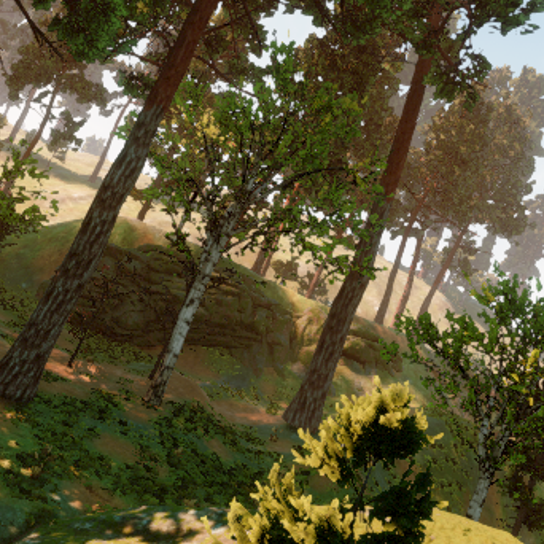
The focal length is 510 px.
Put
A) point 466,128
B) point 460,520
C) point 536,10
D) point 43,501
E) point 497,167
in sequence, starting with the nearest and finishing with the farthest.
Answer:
point 460,520
point 43,501
point 536,10
point 466,128
point 497,167

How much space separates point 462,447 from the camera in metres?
32.1

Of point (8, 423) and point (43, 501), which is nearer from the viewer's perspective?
point (43, 501)

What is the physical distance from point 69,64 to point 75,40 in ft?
127

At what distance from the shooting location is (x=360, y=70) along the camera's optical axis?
33682mm

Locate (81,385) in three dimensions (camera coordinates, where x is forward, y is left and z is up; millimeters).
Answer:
(21219, 7470, -4369)

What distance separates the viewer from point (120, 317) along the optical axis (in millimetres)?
34174

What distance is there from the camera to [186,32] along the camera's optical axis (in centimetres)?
1825

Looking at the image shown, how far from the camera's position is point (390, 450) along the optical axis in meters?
6.56

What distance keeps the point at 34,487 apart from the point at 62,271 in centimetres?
673

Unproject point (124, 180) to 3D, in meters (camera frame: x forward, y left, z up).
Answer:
(17.40, 4.96, 3.20)

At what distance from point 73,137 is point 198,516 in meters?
46.0

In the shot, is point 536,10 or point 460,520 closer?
point 460,520

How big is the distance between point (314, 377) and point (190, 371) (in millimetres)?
10721

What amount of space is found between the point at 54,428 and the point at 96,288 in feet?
63.9

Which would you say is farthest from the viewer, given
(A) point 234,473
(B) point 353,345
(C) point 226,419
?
(B) point 353,345

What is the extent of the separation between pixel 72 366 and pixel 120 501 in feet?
36.9

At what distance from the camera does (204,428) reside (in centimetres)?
2248

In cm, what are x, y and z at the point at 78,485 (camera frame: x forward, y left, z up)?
(1403, 492, -540)

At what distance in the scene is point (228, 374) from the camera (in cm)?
3725

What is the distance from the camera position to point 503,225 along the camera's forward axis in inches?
2406

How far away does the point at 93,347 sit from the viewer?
96.7 feet

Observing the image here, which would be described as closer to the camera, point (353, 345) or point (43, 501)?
point (43, 501)
